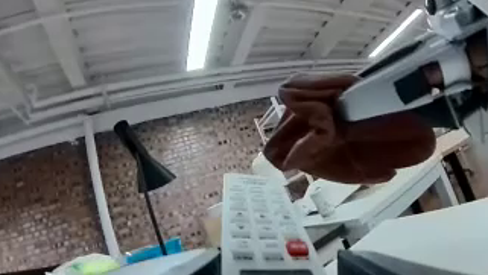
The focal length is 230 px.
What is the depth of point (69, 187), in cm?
206.3
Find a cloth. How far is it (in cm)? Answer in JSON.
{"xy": [312, 140], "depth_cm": 18.8}
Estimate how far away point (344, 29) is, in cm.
323.4
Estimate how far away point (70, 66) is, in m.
1.77
